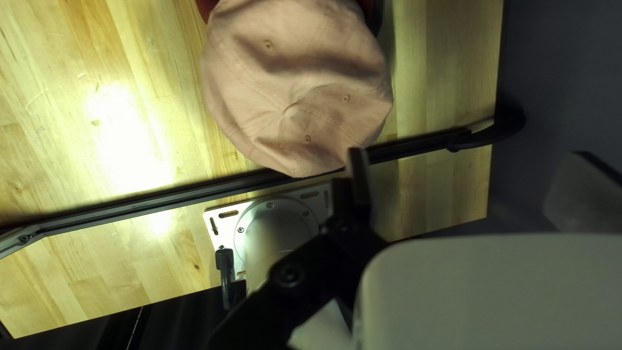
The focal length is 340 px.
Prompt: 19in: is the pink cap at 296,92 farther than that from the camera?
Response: no

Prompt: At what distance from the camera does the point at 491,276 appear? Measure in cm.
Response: About 6.8cm.

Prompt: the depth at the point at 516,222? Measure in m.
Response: That's 0.552m.

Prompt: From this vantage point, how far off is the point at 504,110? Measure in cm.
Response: Around 51.1cm.

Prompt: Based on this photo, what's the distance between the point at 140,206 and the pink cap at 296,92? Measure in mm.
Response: Somewhere around 298mm.

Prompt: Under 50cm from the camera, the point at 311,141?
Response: yes

